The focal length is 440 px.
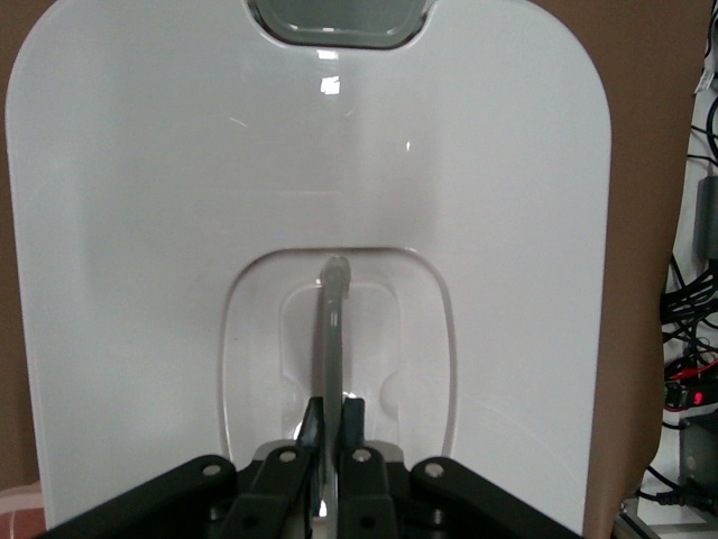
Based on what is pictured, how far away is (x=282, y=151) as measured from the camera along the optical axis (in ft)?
0.521

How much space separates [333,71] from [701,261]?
0.541 meters

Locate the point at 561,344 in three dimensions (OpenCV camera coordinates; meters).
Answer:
(0.084, 0.029, 0.182)

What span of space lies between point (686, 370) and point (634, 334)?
3.23 inches

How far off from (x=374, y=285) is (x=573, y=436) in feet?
0.367

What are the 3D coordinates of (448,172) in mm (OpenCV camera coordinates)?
(33, -39, 166)

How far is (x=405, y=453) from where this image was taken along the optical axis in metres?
0.185

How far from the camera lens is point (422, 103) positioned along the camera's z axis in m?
0.161

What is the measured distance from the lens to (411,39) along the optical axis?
0.155m

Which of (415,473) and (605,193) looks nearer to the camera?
(415,473)

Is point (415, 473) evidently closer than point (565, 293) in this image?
Yes

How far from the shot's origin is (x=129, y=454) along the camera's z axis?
169 millimetres

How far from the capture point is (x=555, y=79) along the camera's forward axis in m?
0.165

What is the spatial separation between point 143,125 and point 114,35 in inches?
1.15

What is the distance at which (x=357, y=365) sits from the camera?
0.175m

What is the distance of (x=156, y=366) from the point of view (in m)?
0.166

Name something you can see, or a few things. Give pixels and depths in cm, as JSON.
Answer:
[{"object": "thin grey handle", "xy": [332, 337], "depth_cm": 15.9}]

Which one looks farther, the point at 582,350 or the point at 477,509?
the point at 582,350
